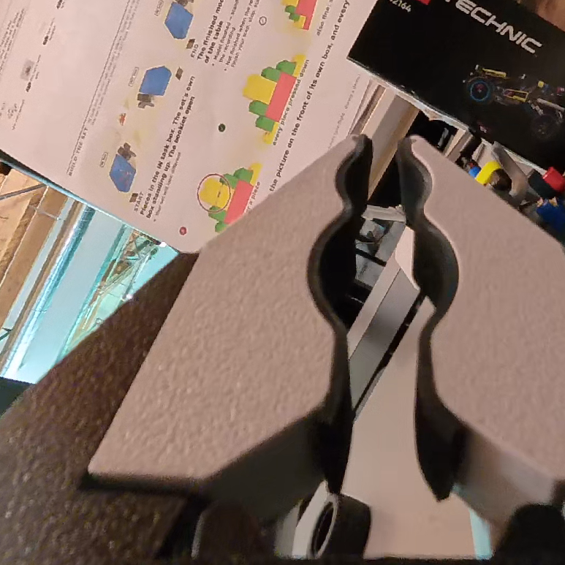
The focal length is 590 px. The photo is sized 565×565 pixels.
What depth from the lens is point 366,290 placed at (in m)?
1.07

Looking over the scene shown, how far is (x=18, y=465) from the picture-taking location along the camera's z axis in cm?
7.5

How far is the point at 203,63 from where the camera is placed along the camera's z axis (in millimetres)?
460

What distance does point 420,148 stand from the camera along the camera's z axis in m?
0.12

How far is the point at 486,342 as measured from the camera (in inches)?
3.11

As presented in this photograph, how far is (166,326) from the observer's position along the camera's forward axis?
8.9 cm

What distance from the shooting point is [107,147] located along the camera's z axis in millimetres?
510

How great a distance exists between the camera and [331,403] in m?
0.07
